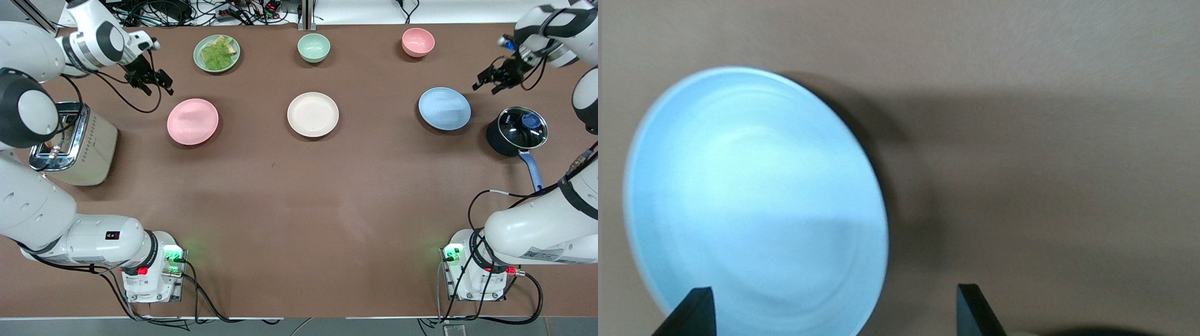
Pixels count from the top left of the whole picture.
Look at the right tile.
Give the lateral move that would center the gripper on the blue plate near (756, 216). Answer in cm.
My estimate is 6.4 centimetres left.
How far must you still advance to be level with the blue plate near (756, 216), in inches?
Still 5.0 inches.
